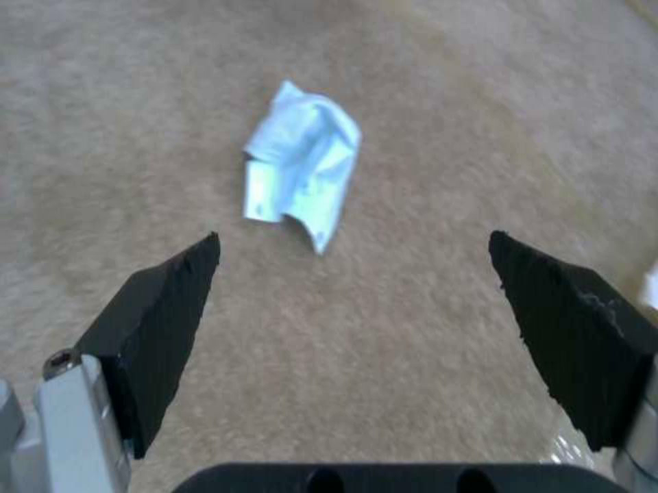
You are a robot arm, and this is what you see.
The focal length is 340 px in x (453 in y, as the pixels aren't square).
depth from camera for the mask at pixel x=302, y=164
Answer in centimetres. The mask at pixel x=302, y=164 sits about 27.2 cm away.
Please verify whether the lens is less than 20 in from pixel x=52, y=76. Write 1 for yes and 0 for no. 1
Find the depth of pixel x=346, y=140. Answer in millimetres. Roughly 276 mm.
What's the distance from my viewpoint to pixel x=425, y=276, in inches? 10.8 in from the camera.
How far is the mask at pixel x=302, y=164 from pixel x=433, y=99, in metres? approx 0.205 m
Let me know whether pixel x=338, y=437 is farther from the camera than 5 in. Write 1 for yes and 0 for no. 1
